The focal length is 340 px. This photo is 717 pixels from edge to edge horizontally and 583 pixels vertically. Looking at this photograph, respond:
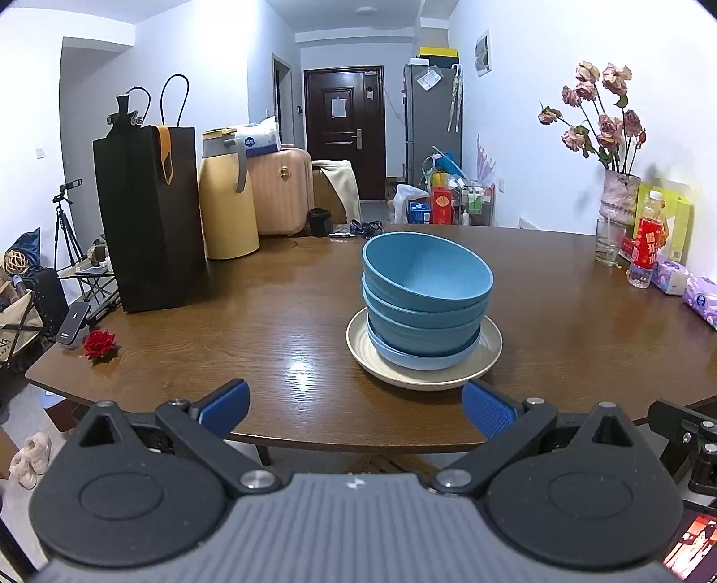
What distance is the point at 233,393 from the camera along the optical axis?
0.118m

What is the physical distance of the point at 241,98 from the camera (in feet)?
8.232

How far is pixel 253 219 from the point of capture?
0.784 metres

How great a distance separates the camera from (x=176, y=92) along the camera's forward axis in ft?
8.024

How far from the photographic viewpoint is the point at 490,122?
2.138 meters

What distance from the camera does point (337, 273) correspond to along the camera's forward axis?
660mm

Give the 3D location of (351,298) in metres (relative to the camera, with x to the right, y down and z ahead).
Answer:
(-0.011, -0.003, 0.566)

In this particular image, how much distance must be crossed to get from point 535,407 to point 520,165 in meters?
2.022

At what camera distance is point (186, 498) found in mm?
48

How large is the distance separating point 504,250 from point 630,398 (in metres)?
0.529

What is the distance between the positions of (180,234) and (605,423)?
68.0cm

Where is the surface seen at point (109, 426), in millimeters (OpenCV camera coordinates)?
(-71, 36, 72)

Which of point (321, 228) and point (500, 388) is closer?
point (500, 388)

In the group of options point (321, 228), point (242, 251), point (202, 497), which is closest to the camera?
point (202, 497)

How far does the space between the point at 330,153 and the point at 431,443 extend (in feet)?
16.879

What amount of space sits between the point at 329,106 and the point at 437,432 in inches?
204.78

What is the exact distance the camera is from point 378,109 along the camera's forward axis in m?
4.447

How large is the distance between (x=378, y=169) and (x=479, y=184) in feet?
8.947

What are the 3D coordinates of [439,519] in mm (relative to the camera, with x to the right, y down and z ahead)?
(14, 38, 48)

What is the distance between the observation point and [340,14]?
3.131 metres

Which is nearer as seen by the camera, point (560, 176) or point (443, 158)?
point (560, 176)

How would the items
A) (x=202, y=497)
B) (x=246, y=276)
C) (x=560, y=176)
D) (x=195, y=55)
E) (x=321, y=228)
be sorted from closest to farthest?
(x=202, y=497), (x=246, y=276), (x=321, y=228), (x=560, y=176), (x=195, y=55)

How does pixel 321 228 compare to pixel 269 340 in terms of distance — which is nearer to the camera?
pixel 269 340
